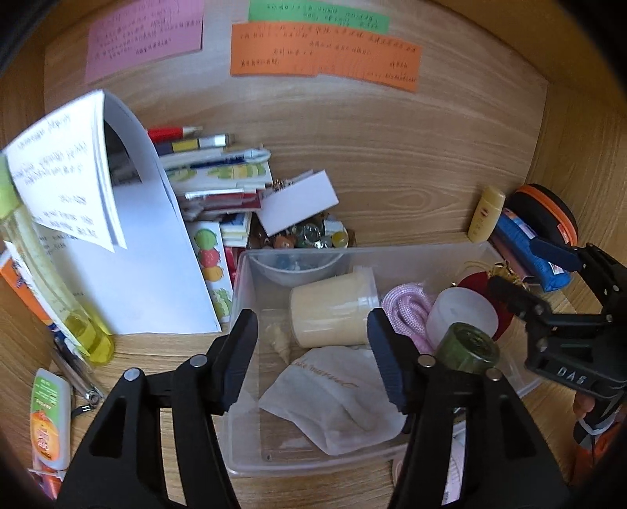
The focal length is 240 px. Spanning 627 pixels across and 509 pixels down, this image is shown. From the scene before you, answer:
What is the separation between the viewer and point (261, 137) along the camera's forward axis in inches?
9.17

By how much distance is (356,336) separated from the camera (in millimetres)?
166

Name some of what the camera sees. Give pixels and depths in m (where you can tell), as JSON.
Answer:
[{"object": "green jar", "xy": [468, 349], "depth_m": 0.106}, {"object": "white cloth pouch", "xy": [336, 395]}, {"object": "clear plastic bin", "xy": [243, 297]}, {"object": "cream jar", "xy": [333, 313], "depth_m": 0.169}, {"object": "yellow bottle", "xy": [58, 293]}, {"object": "white round tub", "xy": [462, 313], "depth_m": 0.171}]

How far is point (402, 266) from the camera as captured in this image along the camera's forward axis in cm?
22.0

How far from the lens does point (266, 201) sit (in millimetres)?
206

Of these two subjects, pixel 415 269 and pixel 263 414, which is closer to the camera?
pixel 263 414

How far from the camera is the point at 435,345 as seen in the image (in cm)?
16.9

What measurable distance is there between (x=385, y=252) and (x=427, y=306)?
7.5cm

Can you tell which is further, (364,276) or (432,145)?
(432,145)

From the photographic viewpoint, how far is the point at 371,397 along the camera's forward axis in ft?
0.418

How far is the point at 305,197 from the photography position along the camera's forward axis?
0.688 ft

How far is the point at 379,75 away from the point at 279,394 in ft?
1.051

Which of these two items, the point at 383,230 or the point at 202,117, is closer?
the point at 202,117

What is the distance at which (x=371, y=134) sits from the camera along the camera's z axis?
25.3 cm

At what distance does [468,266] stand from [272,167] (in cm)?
24.3

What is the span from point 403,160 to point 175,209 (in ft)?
0.883

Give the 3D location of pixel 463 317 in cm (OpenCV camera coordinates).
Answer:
(12.5, 5.4, 16.8)

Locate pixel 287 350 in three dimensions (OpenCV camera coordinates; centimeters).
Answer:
(-2.3, 8.8, 20.2)
